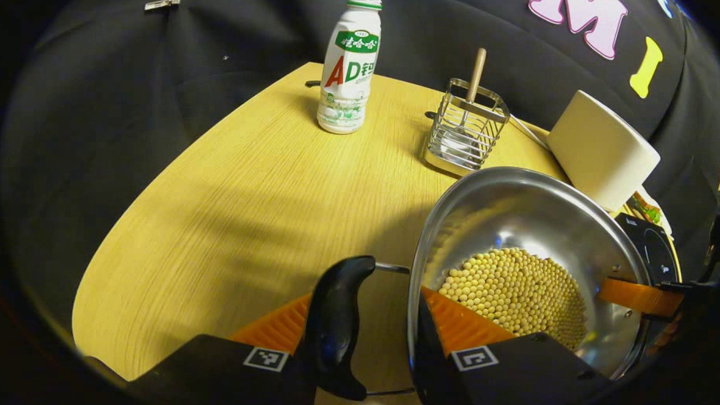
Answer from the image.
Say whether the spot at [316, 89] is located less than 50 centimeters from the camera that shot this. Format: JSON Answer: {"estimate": true}
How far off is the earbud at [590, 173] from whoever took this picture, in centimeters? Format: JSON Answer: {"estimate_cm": null}
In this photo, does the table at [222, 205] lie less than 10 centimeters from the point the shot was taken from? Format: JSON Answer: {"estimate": false}
